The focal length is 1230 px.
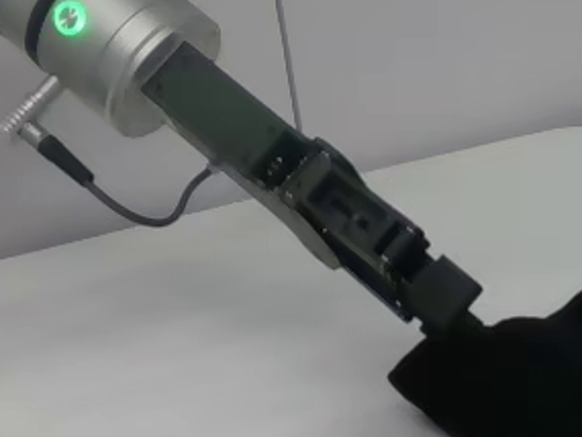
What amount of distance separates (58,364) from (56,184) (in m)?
0.216

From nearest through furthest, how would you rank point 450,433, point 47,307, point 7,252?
point 450,433
point 47,307
point 7,252

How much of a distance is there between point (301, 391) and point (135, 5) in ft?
0.572

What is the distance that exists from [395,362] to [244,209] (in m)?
0.283

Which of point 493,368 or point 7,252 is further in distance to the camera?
point 7,252

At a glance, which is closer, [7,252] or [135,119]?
[135,119]

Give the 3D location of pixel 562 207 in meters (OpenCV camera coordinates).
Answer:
(0.156, -0.006, 0.701)

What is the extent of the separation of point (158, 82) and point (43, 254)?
31.8 cm

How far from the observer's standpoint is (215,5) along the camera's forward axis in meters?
0.798

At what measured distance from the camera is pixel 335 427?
493 millimetres

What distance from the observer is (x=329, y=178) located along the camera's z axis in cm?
46.5

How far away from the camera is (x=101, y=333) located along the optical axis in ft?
2.082

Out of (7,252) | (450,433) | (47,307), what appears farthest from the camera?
(7,252)

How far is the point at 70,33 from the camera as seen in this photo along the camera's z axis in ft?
1.603

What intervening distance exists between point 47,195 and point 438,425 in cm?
39.4

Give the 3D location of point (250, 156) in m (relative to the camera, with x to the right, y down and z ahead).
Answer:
(-0.015, -0.024, 0.470)

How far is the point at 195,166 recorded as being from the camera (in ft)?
2.700

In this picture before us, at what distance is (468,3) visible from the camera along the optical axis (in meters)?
0.853

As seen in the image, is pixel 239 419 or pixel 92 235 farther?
pixel 92 235

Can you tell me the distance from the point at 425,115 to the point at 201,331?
0.315m

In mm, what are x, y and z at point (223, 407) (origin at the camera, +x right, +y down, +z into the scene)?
(-28, 80, 528)

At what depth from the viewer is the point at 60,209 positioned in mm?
802

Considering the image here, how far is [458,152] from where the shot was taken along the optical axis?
2.807 ft
